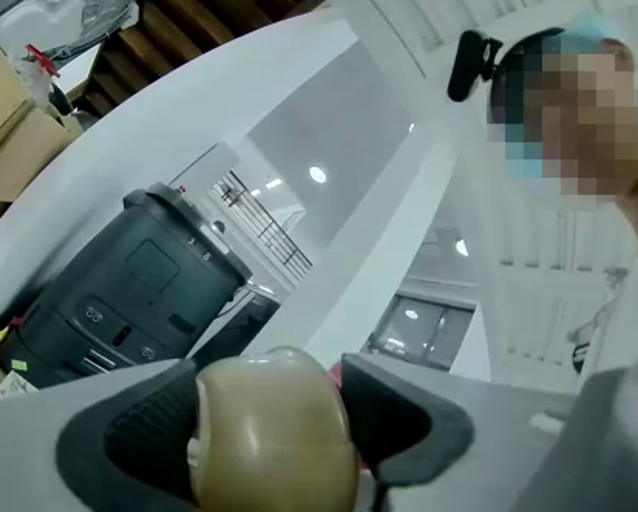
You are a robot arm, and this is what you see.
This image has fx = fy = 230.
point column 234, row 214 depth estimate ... 517.0 centimetres
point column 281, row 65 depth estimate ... 110.4 centimetres
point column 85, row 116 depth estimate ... 75.3 centimetres
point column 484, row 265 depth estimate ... 192.0 centimetres
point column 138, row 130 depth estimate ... 51.3 centimetres
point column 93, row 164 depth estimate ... 43.4 centimetres
